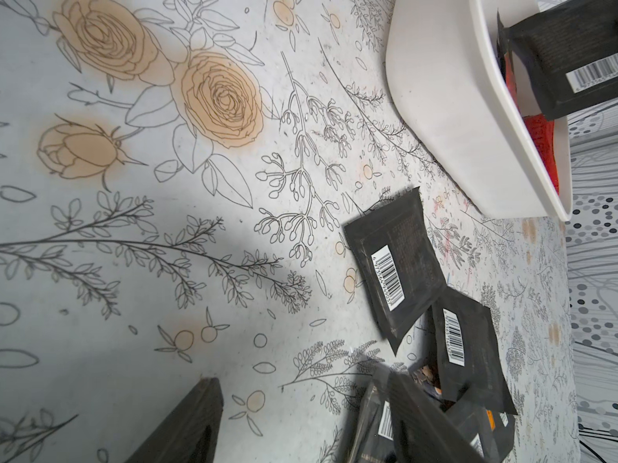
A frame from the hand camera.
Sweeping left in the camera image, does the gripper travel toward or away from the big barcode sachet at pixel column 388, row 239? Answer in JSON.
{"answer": "away from"}
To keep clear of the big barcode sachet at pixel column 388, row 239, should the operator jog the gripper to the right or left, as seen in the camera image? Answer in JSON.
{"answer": "left"}
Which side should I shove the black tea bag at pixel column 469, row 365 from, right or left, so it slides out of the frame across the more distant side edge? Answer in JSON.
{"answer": "right"}
